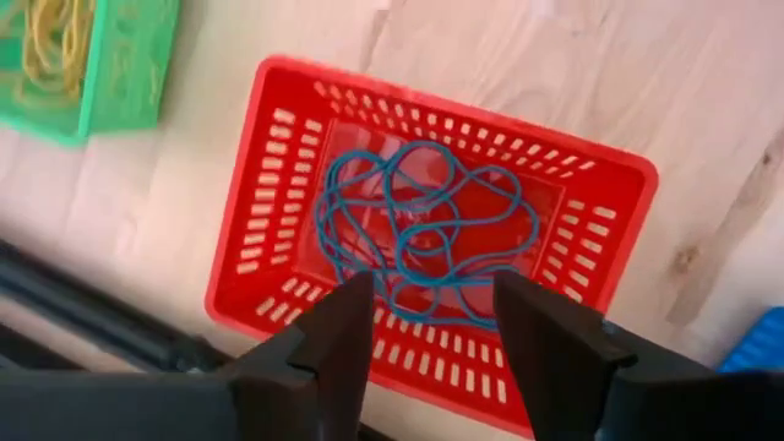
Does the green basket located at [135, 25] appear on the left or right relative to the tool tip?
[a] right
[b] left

b

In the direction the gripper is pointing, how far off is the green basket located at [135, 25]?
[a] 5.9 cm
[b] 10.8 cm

b

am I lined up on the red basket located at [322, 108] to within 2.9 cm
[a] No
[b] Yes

a

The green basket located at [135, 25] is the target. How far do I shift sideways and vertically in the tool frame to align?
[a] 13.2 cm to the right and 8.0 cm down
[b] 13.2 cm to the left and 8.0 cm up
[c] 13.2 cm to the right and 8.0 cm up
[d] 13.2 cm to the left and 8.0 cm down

b

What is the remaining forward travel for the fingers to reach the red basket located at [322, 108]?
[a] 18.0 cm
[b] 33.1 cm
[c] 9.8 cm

c

